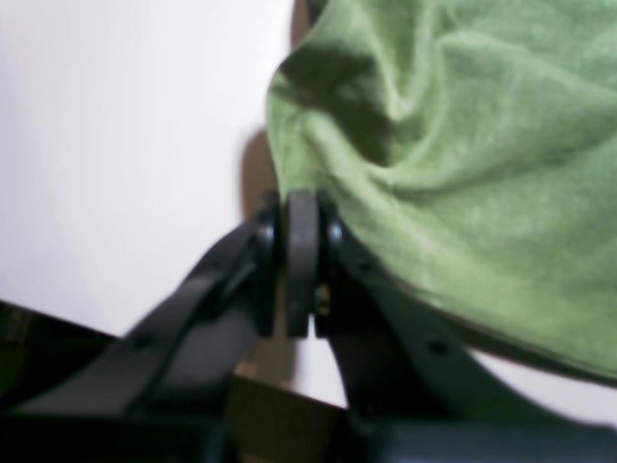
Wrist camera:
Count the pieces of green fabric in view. One
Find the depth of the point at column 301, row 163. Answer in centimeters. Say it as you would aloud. fourteen centimetres
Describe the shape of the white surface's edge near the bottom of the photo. It is a straight edge that slants down to the right.
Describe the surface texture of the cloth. It looks soft and slightly fuzzy, with some wrinkles and folds.
